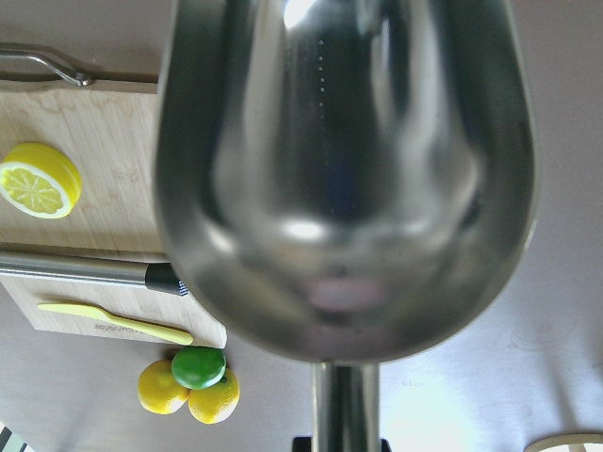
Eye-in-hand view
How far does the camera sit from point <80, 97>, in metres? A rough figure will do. 0.30 metres.
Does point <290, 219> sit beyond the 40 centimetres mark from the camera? No.
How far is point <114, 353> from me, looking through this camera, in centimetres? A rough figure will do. 59 centimetres.
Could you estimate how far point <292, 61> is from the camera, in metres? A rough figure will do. 0.16 metres.
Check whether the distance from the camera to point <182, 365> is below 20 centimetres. No.
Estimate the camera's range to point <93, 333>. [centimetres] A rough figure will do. 53 centimetres.
